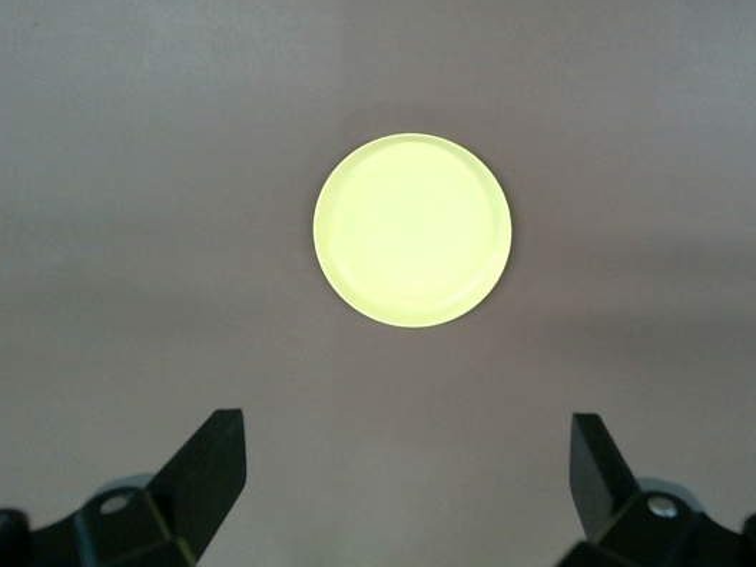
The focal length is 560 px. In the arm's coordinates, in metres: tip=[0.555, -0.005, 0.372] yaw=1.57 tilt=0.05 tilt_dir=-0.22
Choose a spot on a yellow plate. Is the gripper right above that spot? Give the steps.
Yellow plate: at (413, 212)
Where the gripper would land: (439, 224)
Gap right in the picture ~ -0.024 m
Gap up in the picture ~ 0.012 m
Picture right, in the arm's axes = (cos(yaw), sin(yaw)) = (cos(1.57), sin(1.57)) = (0.001, 1.000)
Picture up, in the arm's axes = (-sin(yaw), cos(yaw)) = (-1.000, 0.001)
Move = gap right * picture right + gap up * picture up = -0.024 * (0.001, 1.000) + 0.012 * (-1.000, 0.001) = (-0.012, -0.024) m
New position = tip + move = (0.555, -0.005) + (-0.012, -0.024) = (0.543, -0.029) m
Distance to move = sqrt((-0.012)**2 + (-0.024)**2) = 0.027 m
Lined up (within 0.02 m)? 0.027 >= 0.02, so no
